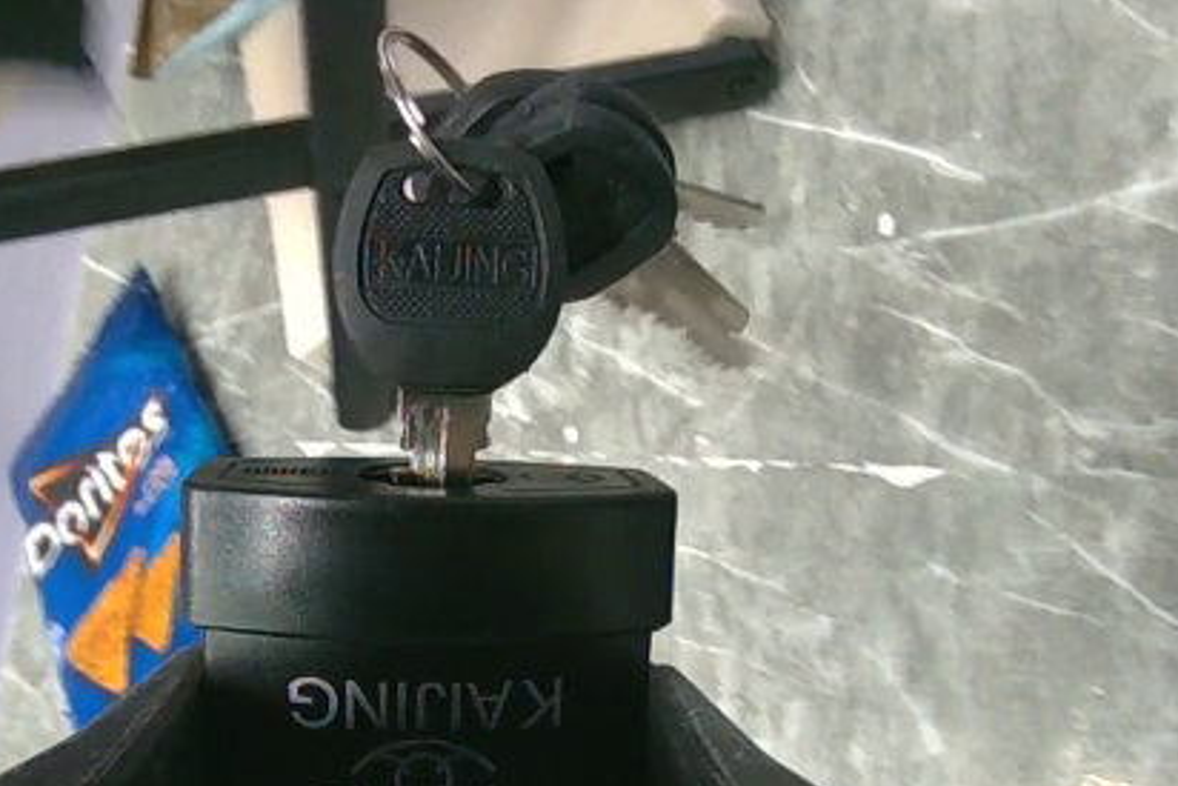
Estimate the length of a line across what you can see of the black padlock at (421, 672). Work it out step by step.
True size ≈ 5.1 cm
Opposite edges: (208, 668), (648, 677)
Size in the image = √((648 - 208)² + (677 - 668)²) = 440 px
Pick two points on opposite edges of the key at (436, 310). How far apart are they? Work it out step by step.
True size ≈ 2.5 cm
Opposite edges: (338, 310), (558, 310)
Size in the image = 558 - 338 = 220 px
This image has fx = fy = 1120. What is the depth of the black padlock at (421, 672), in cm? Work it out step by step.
Depth = focal length × true size / size in the image = 1120 × 5.1 / 440 = 13.0 cm
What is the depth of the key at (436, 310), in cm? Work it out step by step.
Depth = focal length × true size / size in the image = 1120 × 2.5 / 220 = 12.7 cm
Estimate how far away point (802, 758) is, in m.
0.37
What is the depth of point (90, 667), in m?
0.59
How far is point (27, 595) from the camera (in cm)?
74.4
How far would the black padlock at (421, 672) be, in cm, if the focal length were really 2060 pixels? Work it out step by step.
Depth = focal length × true size / size in the image = 2060 × 5.1 / 440 = 23.9 cm
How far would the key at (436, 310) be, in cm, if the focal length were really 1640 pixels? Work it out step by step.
Depth = focal length × true size / size in the image = 1640 × 2.5 / 220 = 18.6 cm
